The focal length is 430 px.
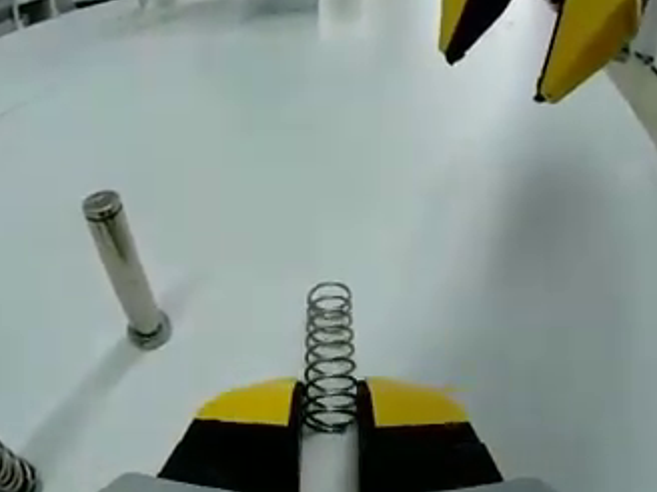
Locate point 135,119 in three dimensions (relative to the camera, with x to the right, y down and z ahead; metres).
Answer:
(-0.147, -0.092, 0.286)

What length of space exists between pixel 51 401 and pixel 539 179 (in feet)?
0.865

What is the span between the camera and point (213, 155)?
241mm

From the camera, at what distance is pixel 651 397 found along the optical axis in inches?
4.52

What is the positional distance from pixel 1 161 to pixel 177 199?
16.8cm

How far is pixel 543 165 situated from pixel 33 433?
0.292m

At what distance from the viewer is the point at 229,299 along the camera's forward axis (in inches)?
6.22

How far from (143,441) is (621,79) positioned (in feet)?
13.902

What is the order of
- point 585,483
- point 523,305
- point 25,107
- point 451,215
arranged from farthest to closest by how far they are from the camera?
1. point 25,107
2. point 451,215
3. point 523,305
4. point 585,483

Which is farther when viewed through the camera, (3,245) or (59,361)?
(3,245)

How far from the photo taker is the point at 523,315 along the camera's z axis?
0.495 ft

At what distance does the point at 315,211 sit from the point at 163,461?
13.2 cm

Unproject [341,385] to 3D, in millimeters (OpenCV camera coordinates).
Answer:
(4, 44, 130)

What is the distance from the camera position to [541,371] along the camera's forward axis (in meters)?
0.131

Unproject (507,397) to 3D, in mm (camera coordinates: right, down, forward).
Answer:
(58, 51, 124)

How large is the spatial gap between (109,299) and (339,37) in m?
0.443

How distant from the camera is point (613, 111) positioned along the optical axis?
32.8 cm

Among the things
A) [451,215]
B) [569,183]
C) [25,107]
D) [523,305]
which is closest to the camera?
[523,305]

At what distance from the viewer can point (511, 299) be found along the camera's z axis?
0.158 meters

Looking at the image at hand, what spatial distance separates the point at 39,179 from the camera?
219 millimetres

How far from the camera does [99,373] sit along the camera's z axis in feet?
0.416

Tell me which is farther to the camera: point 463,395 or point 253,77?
point 253,77

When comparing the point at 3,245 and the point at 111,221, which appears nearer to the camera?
the point at 111,221
